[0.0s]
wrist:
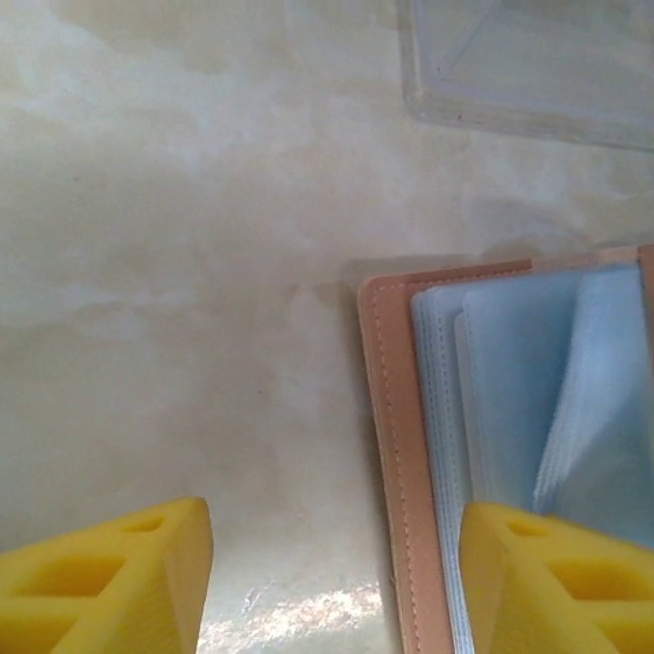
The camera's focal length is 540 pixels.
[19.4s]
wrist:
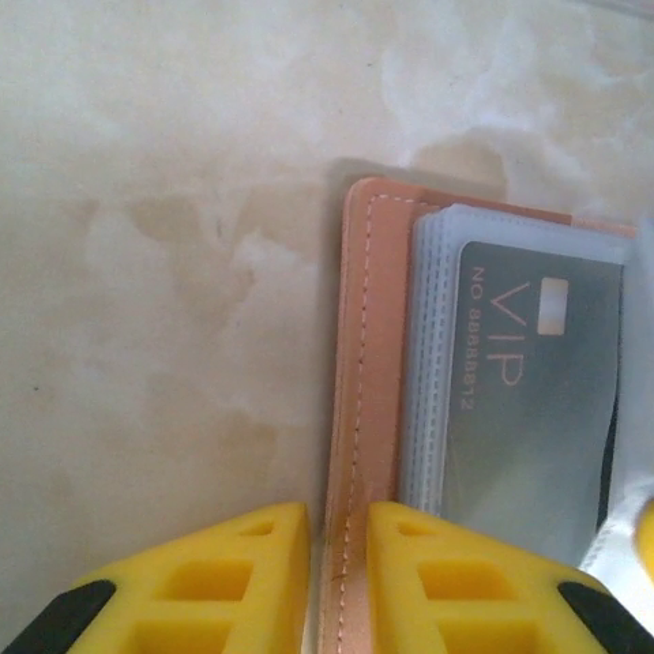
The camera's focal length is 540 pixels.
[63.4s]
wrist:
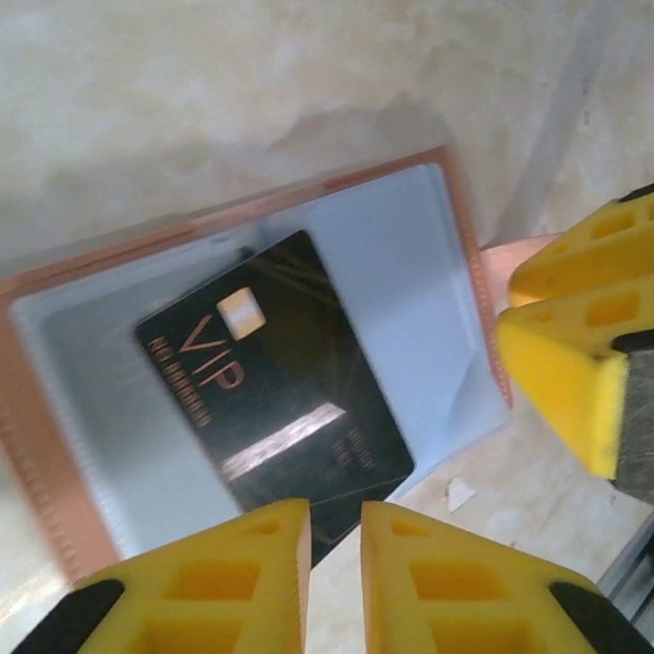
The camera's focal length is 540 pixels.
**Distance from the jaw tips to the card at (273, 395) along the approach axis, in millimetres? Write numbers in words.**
Fifty-one millimetres.

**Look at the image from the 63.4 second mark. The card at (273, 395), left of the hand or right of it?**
Left.

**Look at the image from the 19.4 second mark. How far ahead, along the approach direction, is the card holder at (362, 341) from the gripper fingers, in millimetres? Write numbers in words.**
Fifteen millimetres.

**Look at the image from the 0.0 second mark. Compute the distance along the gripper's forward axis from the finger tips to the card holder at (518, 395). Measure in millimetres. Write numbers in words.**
Forty-six millimetres.

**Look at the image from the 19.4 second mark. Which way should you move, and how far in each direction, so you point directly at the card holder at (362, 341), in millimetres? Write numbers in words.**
Five millimetres right; twenty-nine millimetres up.

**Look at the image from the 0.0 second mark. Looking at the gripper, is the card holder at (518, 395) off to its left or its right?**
Right.

